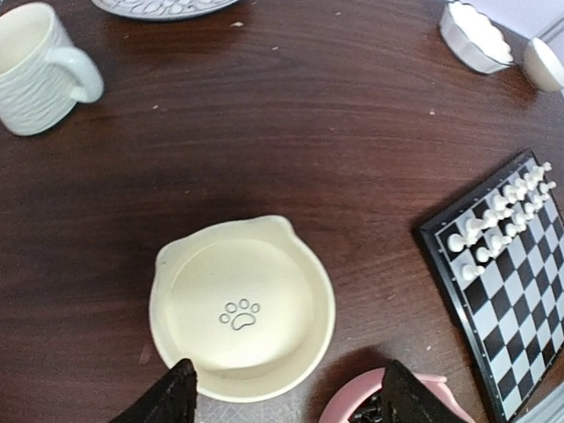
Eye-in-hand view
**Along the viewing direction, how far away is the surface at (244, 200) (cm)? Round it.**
about 25 centimetres

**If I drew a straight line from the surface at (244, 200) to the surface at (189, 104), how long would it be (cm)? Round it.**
about 11 centimetres

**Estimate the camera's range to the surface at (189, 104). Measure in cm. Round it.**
about 27 centimetres

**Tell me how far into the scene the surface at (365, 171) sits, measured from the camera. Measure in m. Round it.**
about 0.29 metres

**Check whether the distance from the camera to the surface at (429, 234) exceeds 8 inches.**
yep

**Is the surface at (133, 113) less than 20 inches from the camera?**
yep

